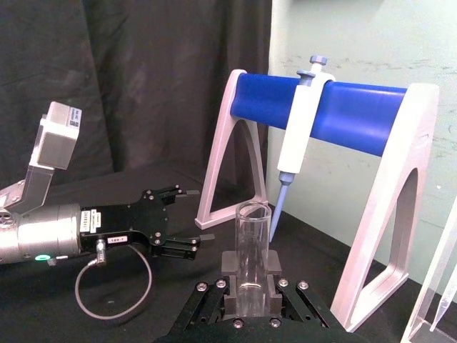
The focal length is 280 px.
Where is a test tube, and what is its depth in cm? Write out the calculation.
Location: (253, 214)
Edge pixels: (237, 259), (267, 259)
Apparent span = 267 - 237 = 30 px
True span: about 1.5 cm
Depth = focal length * true span / apparent span = 280 * 1.5 / 30 = 14.0 cm
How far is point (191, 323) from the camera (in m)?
0.116
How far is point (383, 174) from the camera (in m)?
0.265
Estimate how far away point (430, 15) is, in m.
0.543
